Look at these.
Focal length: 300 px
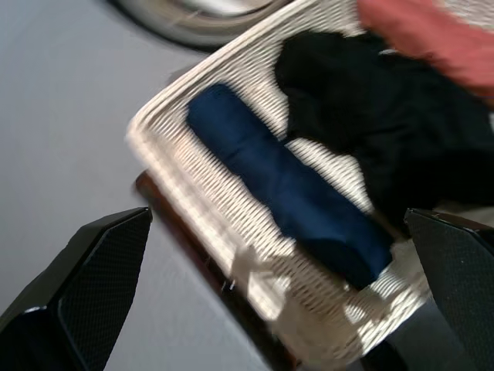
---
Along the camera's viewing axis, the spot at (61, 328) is 2.3 inches out.
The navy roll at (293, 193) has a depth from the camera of 10.9 inches.
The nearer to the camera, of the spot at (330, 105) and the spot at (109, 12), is the spot at (330, 105).
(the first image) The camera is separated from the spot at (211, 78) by 13.6 inches.
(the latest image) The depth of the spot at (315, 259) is 11.9 inches.
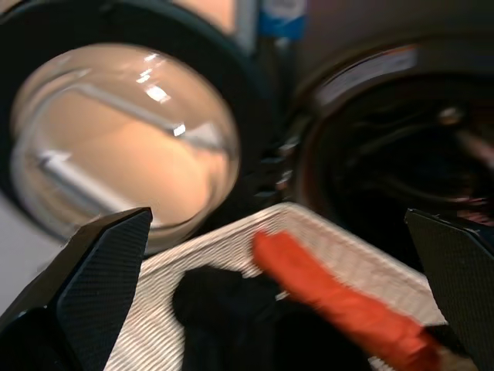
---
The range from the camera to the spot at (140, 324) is 13.2 inches.
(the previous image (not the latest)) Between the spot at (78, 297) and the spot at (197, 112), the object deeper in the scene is the spot at (197, 112).
